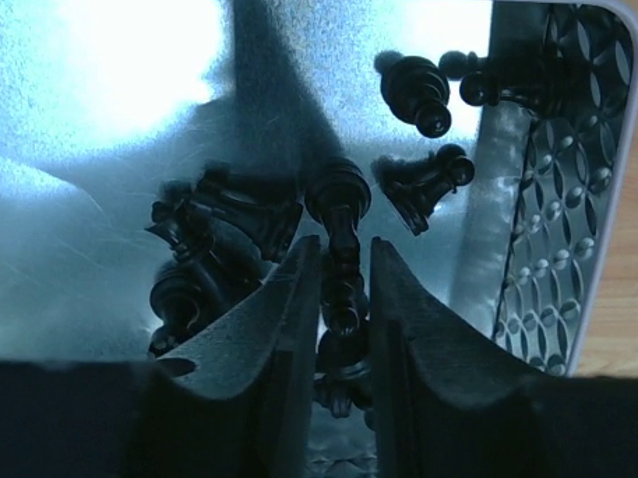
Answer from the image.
Prompt: Does the black pawn at pixel (413,87) stretch wider than 0.04 m? (yes/no)
Response: No

Prompt: Depth to the black pawn at pixel (413,87), please. Report lengths in meters. Just the number.
Response: 0.148

